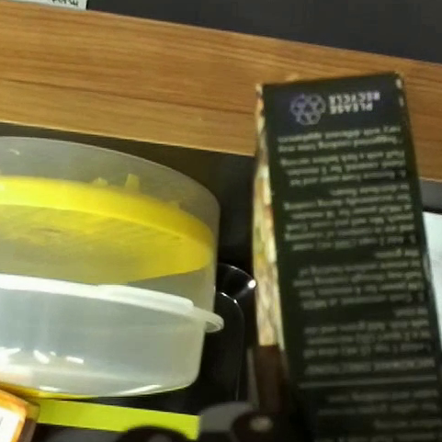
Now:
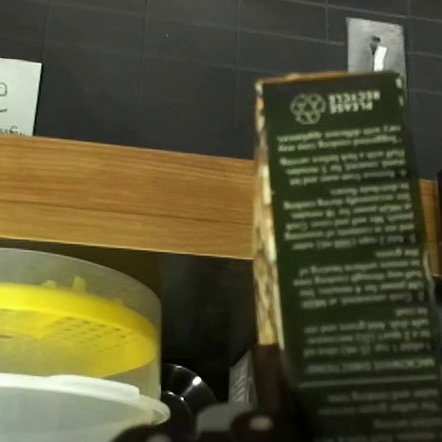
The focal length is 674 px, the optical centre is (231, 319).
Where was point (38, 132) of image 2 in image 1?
[92, 3]
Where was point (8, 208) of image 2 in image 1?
[57, 94]
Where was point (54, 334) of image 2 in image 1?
[105, 231]
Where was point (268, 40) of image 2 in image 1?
out of view
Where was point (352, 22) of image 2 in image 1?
out of view
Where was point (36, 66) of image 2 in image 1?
out of view
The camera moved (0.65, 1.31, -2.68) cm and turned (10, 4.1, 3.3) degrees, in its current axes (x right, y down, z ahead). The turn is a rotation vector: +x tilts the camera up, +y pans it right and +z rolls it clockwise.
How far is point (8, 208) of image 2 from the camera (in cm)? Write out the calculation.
In image 1: (57, 94)
Lens distortion: small
With the camera's turn undone = (57, 94) rotated by (-10, -4.1, -3.3) degrees = (3, 227)
Shift in y = 227 - 208 = 19 px
Pixels from centre = 227 - 319 = -92 px
Depth = (focal length × move down - pixels from centre × move ahead) / shift = (674 × 1.31 - (-92) × (-2.68)) / 19 = (882.94 - 246.56) / 19 = 636.38 / 19 = 33.5 cm
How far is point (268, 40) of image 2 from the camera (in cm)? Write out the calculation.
In image 1: out of view, so can't triangulate
Depth ≈ 72.5 cm
